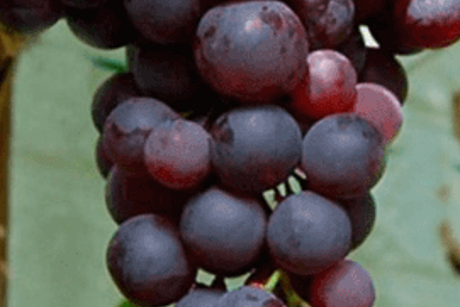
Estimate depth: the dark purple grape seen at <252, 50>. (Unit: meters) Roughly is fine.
0.38 m, roughly.

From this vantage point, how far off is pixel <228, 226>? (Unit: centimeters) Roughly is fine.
I'd say 38 cm.

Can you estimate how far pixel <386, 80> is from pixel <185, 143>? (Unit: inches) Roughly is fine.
The distance is about 2 in.

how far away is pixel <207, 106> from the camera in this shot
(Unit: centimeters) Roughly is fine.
It's roughly 40 cm from the lens.

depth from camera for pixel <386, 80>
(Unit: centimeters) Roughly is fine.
Looks like 41 cm.

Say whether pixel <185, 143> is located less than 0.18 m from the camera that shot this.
no

